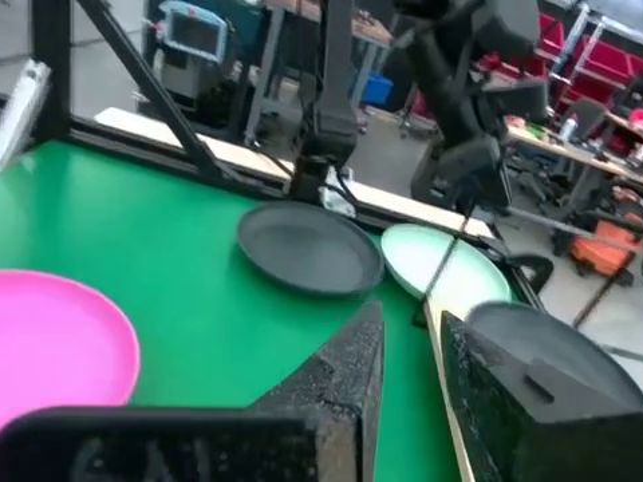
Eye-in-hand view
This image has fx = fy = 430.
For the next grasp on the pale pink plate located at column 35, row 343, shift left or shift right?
The answer is left.
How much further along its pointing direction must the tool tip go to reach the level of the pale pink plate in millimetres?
Around 176 millimeters forward.
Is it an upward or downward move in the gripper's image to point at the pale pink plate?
Down.
